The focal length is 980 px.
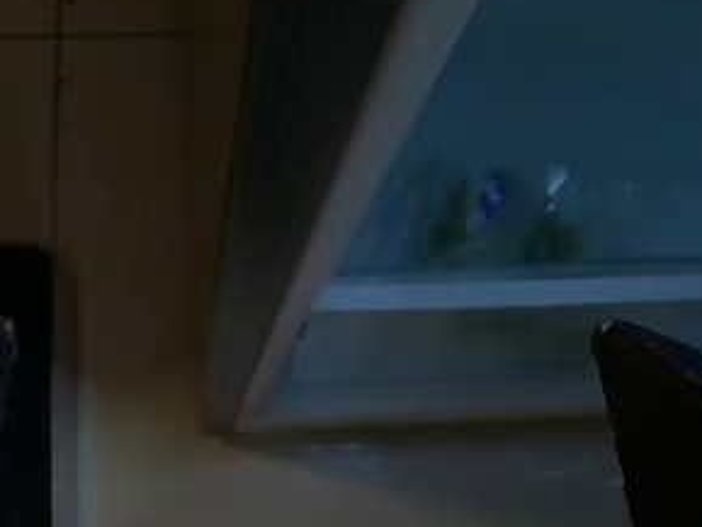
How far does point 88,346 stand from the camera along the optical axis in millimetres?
684

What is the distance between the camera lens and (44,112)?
0.735 metres

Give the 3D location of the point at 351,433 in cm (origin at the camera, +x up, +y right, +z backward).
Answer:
(-12.1, -0.1, -70.3)

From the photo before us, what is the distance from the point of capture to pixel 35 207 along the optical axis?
2.323 feet

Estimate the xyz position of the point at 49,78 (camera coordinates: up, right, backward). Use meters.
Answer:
(0.147, -0.238, -0.745)

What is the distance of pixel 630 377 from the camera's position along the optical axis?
104 millimetres

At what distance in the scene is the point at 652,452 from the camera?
0.328 ft

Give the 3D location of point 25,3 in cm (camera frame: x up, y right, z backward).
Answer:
(21.3, -26.5, -76.3)

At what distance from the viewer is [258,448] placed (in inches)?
27.10

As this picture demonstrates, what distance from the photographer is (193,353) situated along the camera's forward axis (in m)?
0.696

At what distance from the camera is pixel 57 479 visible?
65.7cm

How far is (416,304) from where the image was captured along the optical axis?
1.372 feet
